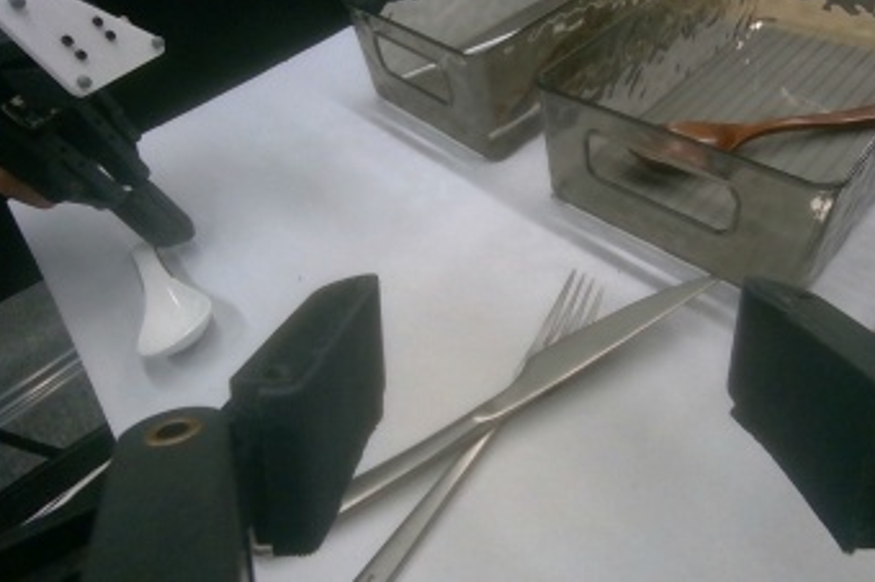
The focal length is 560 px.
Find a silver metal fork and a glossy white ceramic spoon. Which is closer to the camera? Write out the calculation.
Silver metal fork: at (572, 312), depth ≈ 28.0 cm
Glossy white ceramic spoon: at (176, 305), depth ≈ 31.9 cm
Compare the depths: 28.0 < 31.9
Closer to the camera: silver metal fork
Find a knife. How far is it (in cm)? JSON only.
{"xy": [588, 343], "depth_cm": 24.8}
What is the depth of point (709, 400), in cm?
23.9
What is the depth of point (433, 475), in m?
0.23
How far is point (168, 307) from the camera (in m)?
0.32
